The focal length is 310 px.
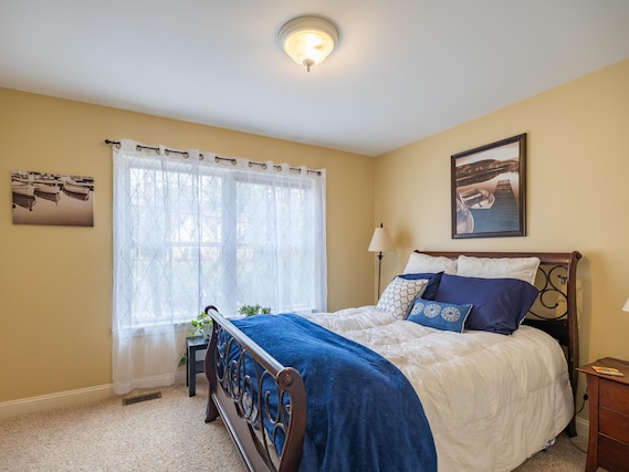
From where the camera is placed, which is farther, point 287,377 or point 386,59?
point 386,59

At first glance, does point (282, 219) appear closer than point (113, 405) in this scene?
No

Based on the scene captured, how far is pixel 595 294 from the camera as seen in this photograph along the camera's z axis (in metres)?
2.26

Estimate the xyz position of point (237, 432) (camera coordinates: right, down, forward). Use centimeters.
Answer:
(-45, 115, 182)

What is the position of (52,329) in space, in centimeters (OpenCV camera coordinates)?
(-215, 77, 251)

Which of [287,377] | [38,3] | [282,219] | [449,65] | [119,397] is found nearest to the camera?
[287,377]

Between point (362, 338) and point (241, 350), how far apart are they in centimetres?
76

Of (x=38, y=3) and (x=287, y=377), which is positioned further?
(x=38, y=3)

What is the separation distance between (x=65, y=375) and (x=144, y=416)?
31.3 inches

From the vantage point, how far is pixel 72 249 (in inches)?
102

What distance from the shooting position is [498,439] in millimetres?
1645

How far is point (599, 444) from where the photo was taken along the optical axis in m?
1.82

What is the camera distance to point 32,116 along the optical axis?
248 cm

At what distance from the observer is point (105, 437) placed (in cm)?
212

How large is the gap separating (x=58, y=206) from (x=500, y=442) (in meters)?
3.48

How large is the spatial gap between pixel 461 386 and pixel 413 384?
0.96 feet

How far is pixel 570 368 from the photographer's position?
7.16 ft

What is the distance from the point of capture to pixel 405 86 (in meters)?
2.47

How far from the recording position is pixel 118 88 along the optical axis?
246 centimetres

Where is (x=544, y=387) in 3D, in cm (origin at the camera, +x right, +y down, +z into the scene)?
(139, 92, 194)

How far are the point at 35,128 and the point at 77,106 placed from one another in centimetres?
37

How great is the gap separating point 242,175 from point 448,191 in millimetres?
2174

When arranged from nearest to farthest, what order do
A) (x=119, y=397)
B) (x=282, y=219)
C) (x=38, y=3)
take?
1. (x=38, y=3)
2. (x=119, y=397)
3. (x=282, y=219)
